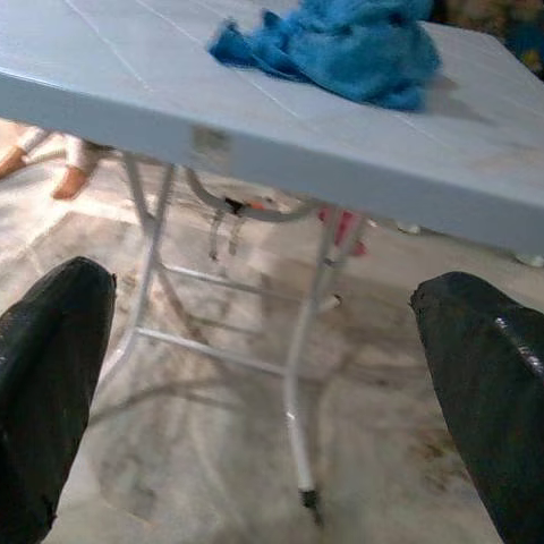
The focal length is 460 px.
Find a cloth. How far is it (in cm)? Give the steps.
Location: (365, 50)
Opposite edges: (212, 54), (438, 54)
Apparent span = 438 - 212 = 226 px
True span ≈ 19.6 cm
Depth = focal length · true span / apparent span = 460 · 19.6 / 226 = 39.9 cm
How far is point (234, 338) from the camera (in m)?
1.06
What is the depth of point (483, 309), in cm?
7.8
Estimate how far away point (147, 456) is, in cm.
83.7
